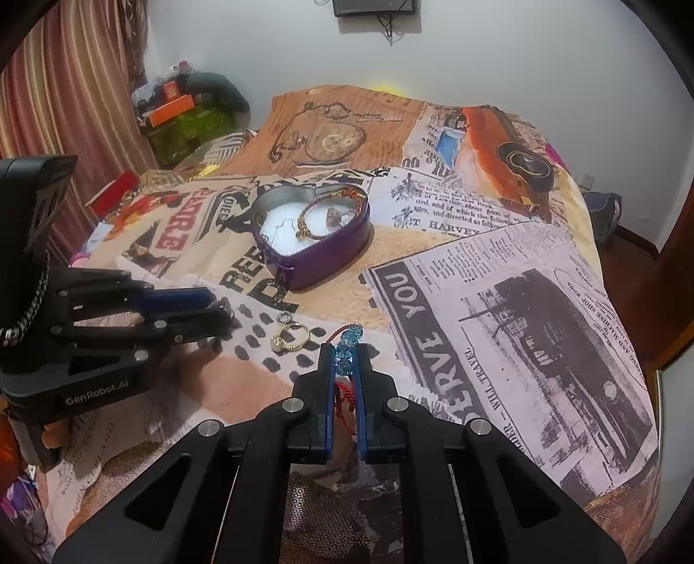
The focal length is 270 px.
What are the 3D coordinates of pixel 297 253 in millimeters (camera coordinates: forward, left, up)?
(172, 26, 22)

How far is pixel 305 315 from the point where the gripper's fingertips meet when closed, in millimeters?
55

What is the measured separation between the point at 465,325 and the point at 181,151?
1.726 meters

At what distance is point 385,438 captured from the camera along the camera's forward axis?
0.067 meters

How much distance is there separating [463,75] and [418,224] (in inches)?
49.83

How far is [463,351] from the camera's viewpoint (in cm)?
14.1

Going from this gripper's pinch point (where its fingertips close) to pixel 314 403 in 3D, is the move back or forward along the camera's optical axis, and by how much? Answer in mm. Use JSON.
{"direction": "back", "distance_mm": 47}

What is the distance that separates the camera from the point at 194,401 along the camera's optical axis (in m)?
0.126

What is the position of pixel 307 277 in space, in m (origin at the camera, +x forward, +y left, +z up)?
(0.190, 0.022, 0.007)

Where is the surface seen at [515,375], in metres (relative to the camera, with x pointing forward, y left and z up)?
(0.123, -0.102, -0.050)

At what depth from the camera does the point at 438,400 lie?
0.124 metres

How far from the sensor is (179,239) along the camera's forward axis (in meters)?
0.269

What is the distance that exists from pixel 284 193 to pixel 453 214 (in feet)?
0.521

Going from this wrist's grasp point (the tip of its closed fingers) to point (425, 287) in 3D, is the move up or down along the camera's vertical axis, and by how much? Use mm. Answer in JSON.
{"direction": "up", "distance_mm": 36}

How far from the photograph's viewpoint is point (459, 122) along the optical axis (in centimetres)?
54.7

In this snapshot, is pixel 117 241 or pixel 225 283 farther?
pixel 117 241

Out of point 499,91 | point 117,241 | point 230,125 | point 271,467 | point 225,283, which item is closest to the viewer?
point 271,467

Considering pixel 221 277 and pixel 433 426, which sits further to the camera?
pixel 221 277

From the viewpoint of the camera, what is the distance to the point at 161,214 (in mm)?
299

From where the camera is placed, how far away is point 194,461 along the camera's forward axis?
0.168 ft

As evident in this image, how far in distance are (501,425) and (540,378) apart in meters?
0.040

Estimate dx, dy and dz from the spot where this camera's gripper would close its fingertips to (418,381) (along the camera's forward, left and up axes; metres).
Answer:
(0.004, -0.042, -0.014)

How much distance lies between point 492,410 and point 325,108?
0.655 metres

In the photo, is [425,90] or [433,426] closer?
[433,426]

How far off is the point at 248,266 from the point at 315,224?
6.3 centimetres

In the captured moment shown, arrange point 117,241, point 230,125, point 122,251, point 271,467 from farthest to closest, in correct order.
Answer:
point 230,125, point 117,241, point 122,251, point 271,467

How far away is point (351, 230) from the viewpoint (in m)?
0.194
